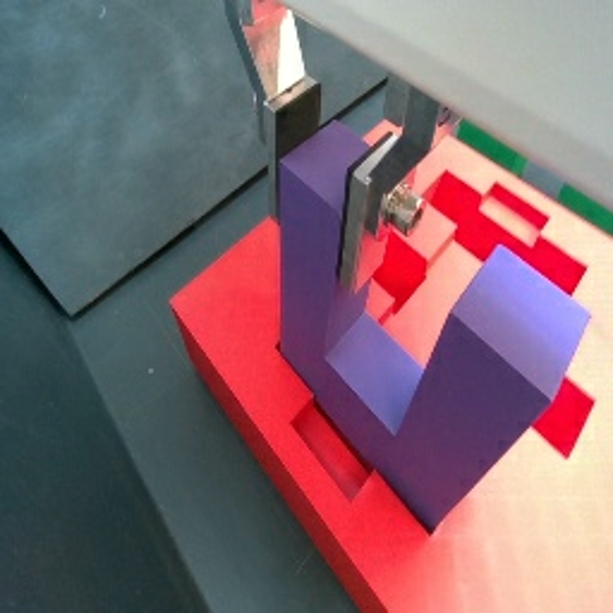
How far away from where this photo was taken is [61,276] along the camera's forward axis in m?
0.281

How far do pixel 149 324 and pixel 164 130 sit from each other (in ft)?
0.407

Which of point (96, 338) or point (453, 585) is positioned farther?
point (96, 338)

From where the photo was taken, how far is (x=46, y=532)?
0.454 feet

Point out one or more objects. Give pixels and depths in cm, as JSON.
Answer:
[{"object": "rectangular cutout", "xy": [334, 448], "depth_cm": 19.7}]

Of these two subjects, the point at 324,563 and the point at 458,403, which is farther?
the point at 324,563

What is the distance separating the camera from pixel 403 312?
0.229m

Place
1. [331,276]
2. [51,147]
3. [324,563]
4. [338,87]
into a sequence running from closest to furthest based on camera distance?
[331,276] → [324,563] → [51,147] → [338,87]

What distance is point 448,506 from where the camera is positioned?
0.158 meters

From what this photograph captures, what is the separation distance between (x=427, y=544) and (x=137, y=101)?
309mm

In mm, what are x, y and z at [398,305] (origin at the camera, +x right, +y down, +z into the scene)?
(74, -2, 279)

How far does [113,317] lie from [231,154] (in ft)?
0.483

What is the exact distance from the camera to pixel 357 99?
42.6 cm

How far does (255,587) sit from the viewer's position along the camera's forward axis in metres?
0.200

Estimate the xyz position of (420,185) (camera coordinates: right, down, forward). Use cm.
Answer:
(8.7, -6.7, 27.0)

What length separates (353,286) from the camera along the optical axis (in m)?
0.139

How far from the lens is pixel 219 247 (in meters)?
0.321

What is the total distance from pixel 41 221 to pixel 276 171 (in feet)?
0.724
